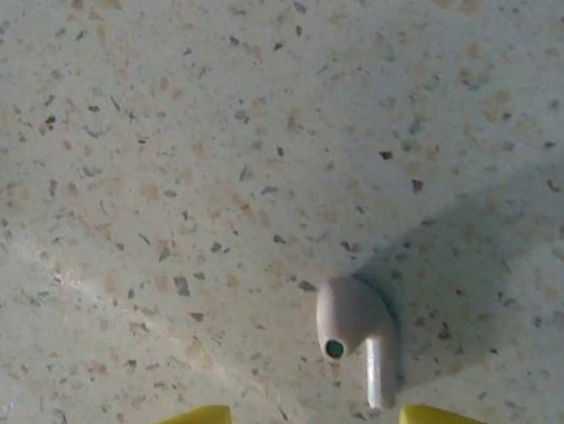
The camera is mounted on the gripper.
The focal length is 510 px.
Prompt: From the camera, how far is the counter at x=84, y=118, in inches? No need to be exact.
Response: Around 4 inches.

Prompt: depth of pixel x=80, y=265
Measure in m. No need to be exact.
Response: 0.12 meters or so.

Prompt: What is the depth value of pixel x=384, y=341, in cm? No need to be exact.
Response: Close to 11 centimeters.

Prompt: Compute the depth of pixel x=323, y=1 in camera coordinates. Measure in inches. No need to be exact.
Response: Close to 4 inches.

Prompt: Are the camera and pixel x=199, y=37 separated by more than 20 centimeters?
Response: No.

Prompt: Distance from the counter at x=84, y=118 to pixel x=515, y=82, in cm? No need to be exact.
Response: About 9 centimeters.

